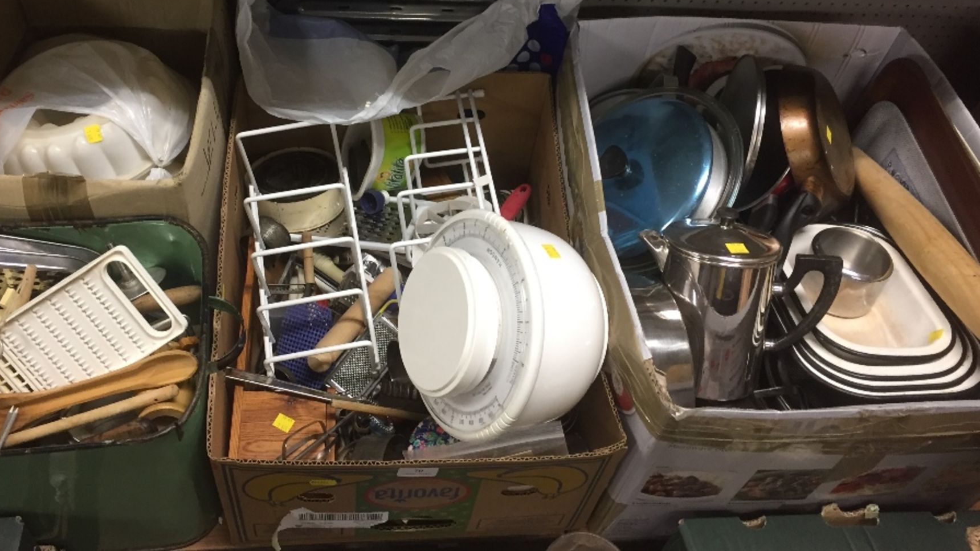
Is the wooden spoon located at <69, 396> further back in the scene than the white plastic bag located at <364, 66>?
No
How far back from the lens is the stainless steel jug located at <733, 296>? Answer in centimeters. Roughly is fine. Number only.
94
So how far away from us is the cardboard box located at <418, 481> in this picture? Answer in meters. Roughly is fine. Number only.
0.94
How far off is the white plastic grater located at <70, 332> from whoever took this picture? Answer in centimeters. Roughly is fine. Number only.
96
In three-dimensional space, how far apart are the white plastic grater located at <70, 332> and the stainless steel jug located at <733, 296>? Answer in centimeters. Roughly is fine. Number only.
63
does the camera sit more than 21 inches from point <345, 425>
Yes
